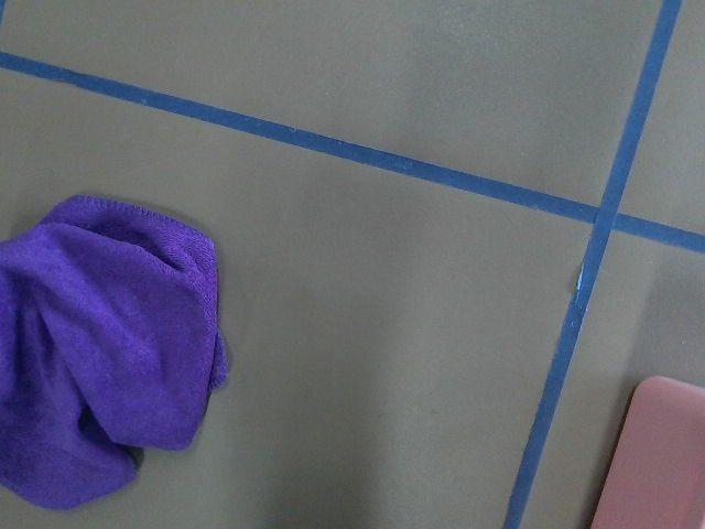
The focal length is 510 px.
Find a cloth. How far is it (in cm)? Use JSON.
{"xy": [114, 358], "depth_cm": 30.2}
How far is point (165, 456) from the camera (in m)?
0.33
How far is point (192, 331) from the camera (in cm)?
30.7
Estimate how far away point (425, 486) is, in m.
0.31
